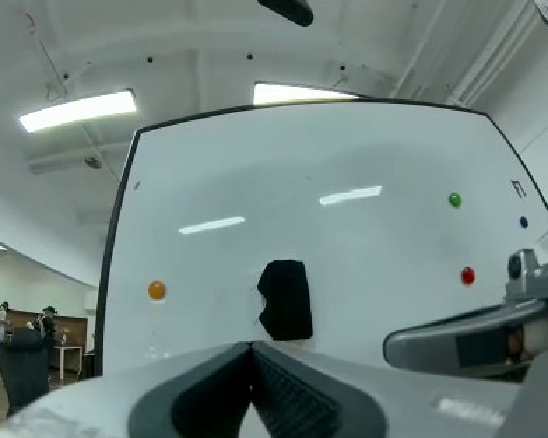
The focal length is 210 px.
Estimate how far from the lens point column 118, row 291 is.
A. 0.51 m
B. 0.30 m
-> B
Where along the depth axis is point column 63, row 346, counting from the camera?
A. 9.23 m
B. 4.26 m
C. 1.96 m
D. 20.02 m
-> C
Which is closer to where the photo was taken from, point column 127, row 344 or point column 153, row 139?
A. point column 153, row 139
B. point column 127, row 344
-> B
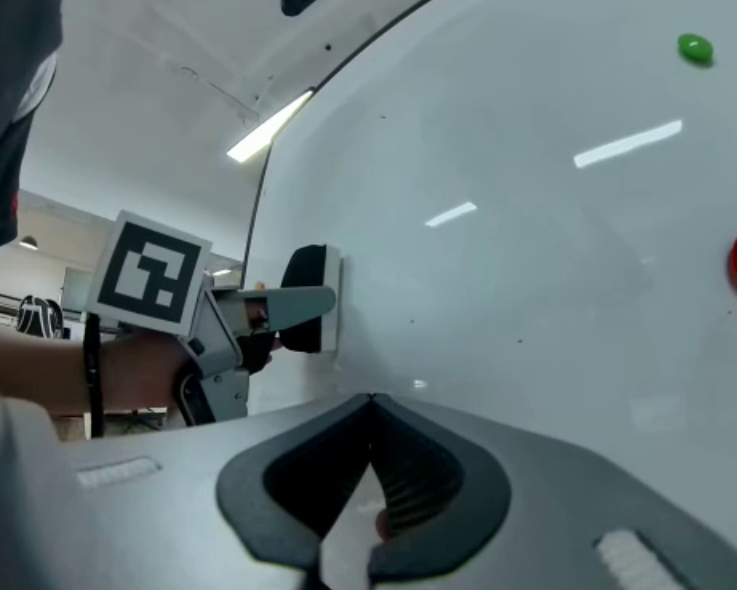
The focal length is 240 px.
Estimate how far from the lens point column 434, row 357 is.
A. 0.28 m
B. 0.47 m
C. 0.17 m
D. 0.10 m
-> C
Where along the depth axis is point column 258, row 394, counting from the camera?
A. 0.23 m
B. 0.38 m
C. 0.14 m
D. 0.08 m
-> B
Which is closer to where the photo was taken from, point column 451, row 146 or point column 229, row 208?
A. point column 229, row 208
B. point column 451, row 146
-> B
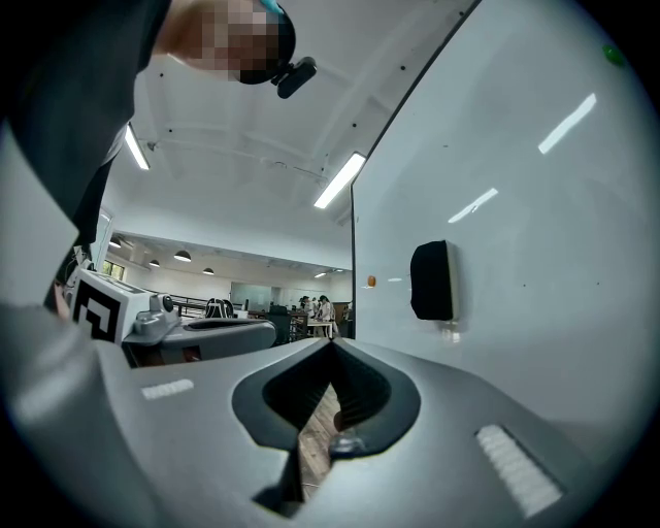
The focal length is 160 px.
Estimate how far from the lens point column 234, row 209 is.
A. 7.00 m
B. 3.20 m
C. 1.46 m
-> B
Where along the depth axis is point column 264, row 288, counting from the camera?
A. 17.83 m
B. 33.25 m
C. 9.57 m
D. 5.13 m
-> D
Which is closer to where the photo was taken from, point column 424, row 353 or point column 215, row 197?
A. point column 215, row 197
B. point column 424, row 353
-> B
